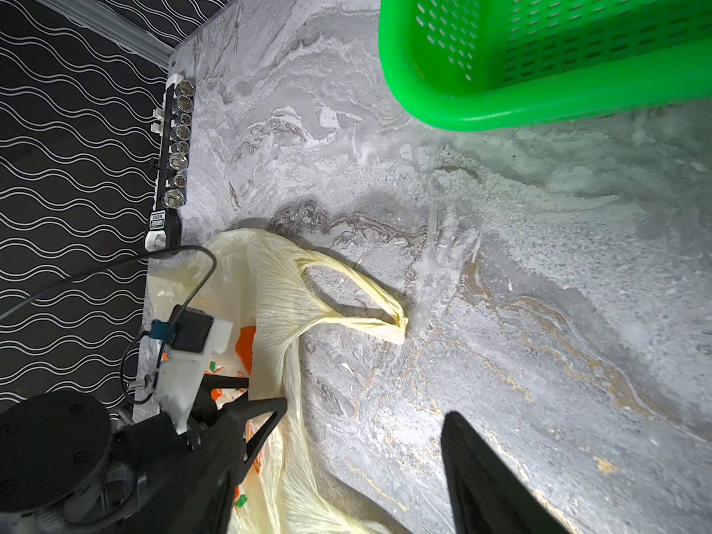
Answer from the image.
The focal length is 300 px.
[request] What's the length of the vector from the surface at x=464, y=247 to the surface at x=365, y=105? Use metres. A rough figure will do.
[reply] 0.17
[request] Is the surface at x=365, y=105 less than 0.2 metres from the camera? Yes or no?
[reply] no
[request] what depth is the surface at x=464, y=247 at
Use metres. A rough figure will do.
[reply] 0.24
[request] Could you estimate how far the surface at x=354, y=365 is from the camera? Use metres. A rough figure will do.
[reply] 0.29
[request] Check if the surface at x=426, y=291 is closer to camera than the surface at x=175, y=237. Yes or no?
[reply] yes
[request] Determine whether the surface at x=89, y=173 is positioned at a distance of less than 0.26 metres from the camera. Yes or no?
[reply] no
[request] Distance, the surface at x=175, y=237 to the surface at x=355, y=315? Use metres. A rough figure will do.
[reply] 0.40
